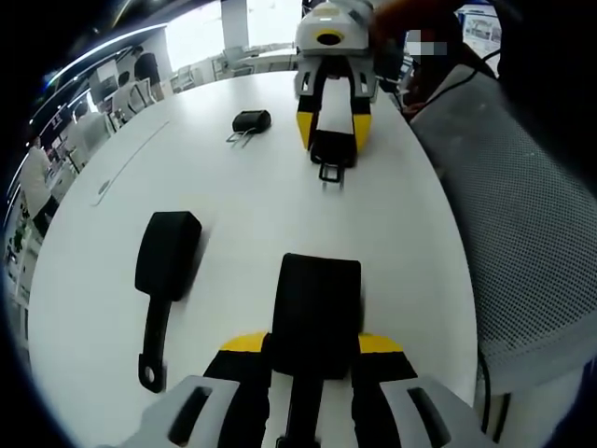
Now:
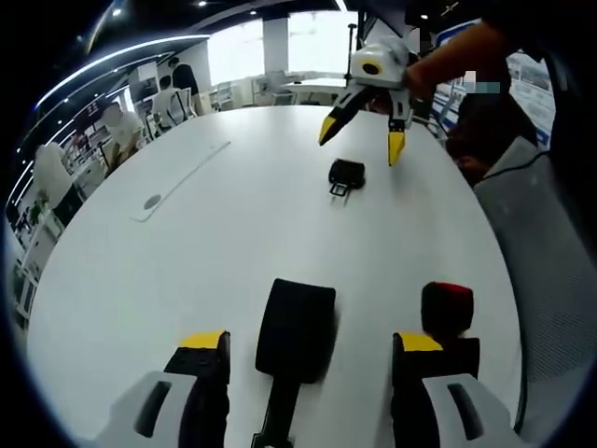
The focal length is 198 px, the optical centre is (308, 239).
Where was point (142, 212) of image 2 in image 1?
[96, 197]
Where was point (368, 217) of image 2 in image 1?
[262, 153]
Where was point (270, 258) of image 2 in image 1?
[171, 202]
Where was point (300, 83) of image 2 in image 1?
[258, 56]
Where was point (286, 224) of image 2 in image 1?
[189, 173]
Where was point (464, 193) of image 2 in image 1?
[392, 125]
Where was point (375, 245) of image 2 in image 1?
[259, 175]
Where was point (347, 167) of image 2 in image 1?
[249, 115]
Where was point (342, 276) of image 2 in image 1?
[220, 205]
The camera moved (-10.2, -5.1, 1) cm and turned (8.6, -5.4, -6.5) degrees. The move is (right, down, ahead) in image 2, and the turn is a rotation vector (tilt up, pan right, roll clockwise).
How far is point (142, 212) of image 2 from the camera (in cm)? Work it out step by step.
In image 1: (96, 197)
Lens distortion: too large to triangulate
Estimated depth ≈ 26.5 cm
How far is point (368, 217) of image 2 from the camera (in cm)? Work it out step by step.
In image 1: (262, 153)
Lens distortion: too large to triangulate
Estimated depth ≈ 24.1 cm
